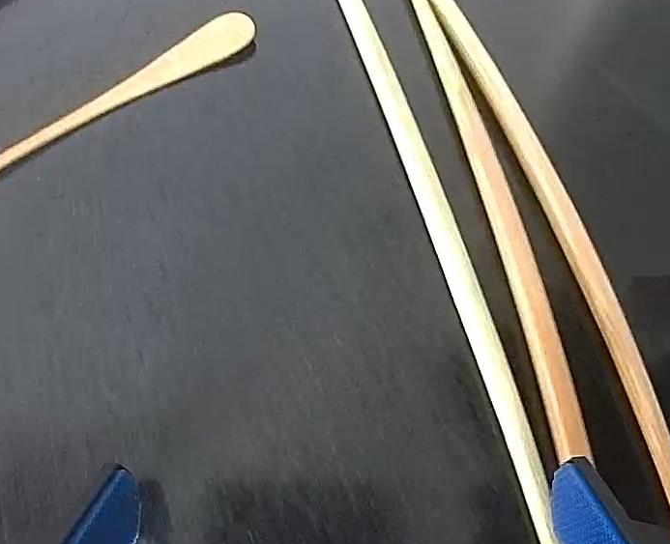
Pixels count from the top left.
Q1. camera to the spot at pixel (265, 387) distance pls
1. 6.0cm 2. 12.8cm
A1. 2. 12.8cm

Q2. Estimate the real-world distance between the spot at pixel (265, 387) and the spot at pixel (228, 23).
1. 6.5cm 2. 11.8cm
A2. 2. 11.8cm

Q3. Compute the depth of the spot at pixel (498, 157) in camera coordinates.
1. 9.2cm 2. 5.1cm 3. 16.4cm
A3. 3. 16.4cm

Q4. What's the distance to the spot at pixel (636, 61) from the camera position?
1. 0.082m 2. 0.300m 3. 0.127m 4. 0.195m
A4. 4. 0.195m

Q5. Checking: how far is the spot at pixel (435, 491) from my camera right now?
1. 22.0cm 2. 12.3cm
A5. 2. 12.3cm

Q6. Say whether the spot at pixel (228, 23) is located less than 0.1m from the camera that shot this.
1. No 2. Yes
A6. 1. No

